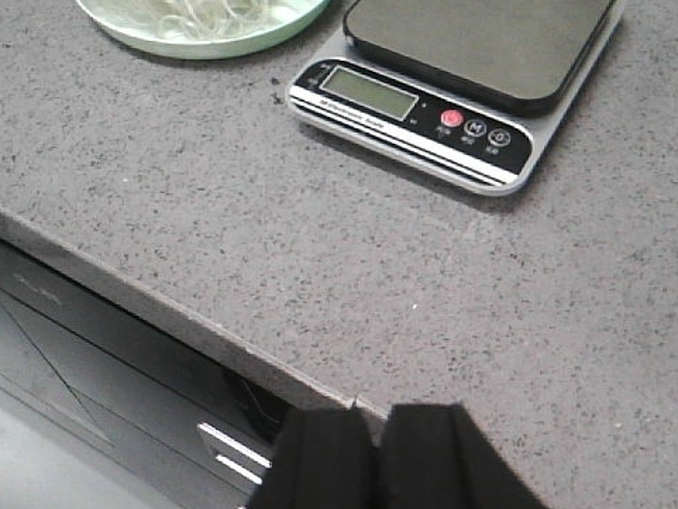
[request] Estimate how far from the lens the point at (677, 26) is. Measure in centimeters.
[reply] 46.5 cm
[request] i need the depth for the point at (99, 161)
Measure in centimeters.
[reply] 40.1 cm
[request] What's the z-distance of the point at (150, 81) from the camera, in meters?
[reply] 0.440 m
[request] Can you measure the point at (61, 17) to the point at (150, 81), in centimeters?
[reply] 9.2 cm
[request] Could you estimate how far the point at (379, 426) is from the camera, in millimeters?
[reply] 315 mm
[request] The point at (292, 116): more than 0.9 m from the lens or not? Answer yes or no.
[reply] No
